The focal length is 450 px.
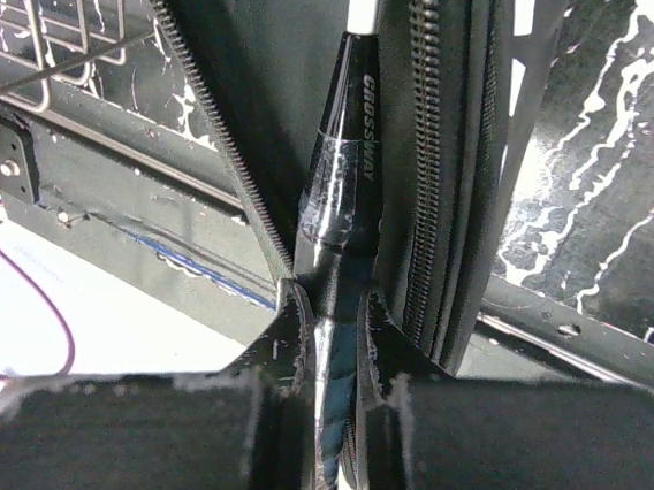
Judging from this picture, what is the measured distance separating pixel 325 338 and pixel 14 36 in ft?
1.092

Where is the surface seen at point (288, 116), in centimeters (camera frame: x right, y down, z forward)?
(-1.4, -4.6, 16.0)

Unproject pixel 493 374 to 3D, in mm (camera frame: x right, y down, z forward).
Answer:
(105, 82, 280)

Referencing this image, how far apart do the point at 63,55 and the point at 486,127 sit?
0.303 metres

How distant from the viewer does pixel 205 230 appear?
0.331 m

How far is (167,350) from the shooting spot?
0.434 m

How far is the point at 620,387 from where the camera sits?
3.3cm

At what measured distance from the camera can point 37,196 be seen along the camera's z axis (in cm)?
39.3

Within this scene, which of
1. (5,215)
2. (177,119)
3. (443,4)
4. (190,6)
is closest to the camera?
(443,4)

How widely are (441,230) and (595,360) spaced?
7.37 inches

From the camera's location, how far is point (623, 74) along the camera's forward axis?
0.584 feet

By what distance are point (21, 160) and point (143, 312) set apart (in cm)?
16.0

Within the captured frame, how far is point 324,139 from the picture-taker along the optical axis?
0.114 meters

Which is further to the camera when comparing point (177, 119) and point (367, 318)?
point (177, 119)

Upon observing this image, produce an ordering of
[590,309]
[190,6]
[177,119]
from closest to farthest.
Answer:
[190,6] < [590,309] < [177,119]

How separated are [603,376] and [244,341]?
25.7 centimetres

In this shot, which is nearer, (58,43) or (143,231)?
(58,43)

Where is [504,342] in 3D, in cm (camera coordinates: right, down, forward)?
(10.7, 5.9, 26.8)

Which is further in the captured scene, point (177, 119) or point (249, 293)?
point (249, 293)

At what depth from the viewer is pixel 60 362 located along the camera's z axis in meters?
0.554

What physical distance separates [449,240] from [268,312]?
0.748ft

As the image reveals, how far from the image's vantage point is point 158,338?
16.91 inches

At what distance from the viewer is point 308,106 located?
6.18 inches
